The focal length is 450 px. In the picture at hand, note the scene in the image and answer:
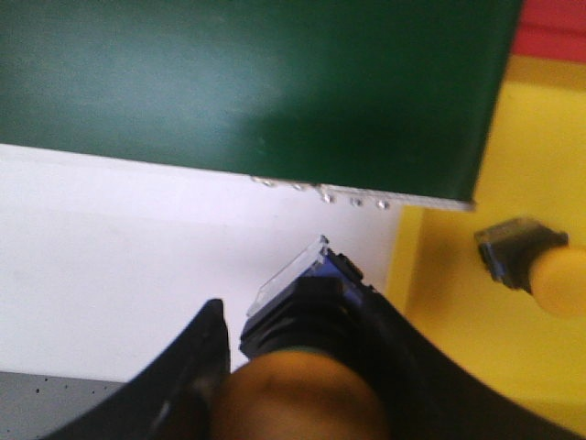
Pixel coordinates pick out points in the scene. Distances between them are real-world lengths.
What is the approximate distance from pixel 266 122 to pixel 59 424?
10.27 inches

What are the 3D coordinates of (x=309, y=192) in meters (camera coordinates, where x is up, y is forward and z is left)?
(0.011, 0.291, -0.013)

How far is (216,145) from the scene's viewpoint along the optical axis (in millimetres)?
215

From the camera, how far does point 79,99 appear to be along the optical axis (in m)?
0.211

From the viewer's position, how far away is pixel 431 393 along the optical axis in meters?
0.071

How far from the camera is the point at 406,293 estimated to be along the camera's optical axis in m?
0.273

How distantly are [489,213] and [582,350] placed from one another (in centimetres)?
11.9

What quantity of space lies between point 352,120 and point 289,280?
0.095 meters

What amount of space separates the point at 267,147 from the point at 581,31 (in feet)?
0.661

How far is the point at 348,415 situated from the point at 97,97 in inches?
7.33

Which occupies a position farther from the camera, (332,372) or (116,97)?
(116,97)

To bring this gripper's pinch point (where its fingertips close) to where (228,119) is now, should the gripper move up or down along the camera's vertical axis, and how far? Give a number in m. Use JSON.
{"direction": "up", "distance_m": 0.074}

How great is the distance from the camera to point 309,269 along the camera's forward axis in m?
0.147

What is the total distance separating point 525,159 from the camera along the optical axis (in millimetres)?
287

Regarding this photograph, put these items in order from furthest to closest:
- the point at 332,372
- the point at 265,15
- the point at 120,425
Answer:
the point at 265,15, the point at 332,372, the point at 120,425

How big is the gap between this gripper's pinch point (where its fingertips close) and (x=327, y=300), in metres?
0.011

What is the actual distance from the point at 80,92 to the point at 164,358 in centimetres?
16.7

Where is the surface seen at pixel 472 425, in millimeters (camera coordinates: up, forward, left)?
(-29, 62, -25)

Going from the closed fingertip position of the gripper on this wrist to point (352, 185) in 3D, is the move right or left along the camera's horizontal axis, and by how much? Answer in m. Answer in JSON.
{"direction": "right", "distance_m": 0.027}

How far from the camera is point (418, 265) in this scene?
0.976 ft

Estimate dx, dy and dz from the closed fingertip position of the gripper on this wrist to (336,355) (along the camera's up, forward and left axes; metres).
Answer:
(0.001, -0.019, -0.007)

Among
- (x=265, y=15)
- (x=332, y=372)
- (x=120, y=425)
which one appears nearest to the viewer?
(x=120, y=425)

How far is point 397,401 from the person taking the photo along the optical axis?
0.083m

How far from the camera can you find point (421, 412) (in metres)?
0.069

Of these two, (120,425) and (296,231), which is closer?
(120,425)

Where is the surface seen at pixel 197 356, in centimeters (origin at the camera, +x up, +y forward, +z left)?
(-2.7, 8.4, 1.7)
